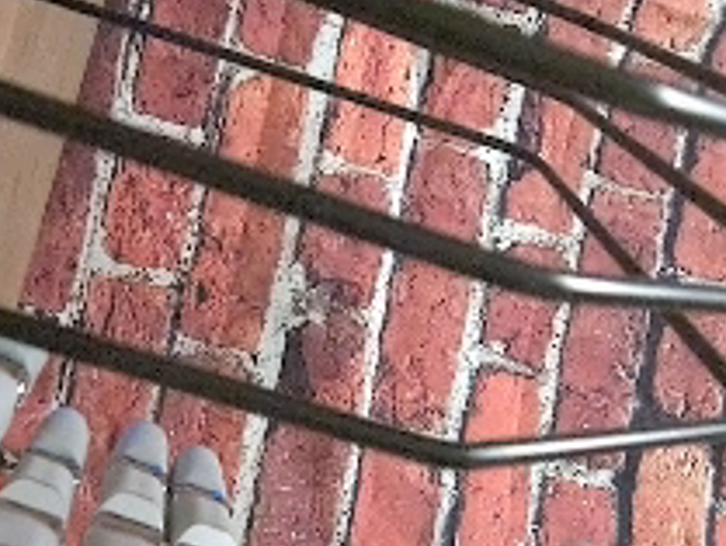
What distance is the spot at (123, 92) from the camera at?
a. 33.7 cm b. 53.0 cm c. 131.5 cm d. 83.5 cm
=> b
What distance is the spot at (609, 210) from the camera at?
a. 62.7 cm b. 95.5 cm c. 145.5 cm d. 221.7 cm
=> a
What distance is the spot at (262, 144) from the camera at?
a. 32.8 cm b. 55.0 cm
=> b
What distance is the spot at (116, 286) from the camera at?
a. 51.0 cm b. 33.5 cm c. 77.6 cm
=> a
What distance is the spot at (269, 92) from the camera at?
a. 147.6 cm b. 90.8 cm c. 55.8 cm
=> c
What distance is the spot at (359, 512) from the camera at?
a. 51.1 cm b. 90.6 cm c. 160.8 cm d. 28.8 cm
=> a
